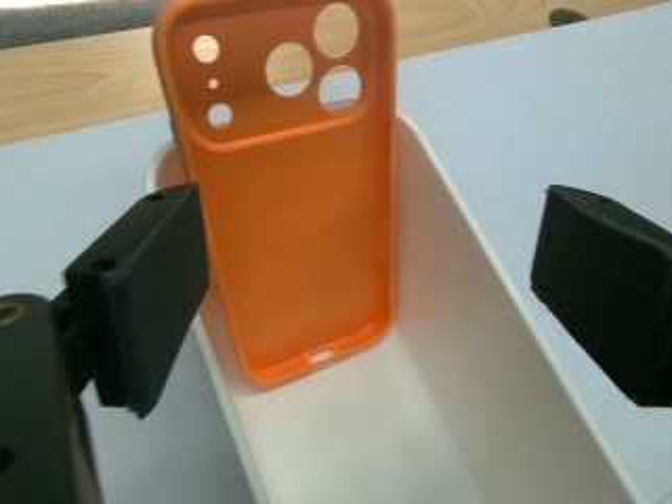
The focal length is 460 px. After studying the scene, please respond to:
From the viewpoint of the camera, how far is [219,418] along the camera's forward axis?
0.657 ft

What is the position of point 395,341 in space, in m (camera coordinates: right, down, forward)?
(0.030, 0.044, 0.224)

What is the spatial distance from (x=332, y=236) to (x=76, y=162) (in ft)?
0.515

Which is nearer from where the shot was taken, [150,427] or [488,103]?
[150,427]

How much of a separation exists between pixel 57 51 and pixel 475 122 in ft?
0.931

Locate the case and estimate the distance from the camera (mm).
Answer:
(290, 190), 166 mm

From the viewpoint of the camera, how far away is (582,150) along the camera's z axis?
31.4 centimetres

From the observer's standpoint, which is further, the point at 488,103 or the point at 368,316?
the point at 488,103

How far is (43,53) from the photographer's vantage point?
301 mm

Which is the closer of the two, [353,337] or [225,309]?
[225,309]

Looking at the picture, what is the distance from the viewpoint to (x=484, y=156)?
0.970 feet

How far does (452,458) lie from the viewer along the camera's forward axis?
204 mm

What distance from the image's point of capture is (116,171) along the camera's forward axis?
24.8 cm

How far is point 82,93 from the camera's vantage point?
292mm

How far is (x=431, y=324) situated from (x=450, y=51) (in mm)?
235

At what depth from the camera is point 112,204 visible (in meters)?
0.238

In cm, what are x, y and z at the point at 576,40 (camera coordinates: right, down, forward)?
(19.9, -17.4, 37.1)

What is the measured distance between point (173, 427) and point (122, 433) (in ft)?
0.066
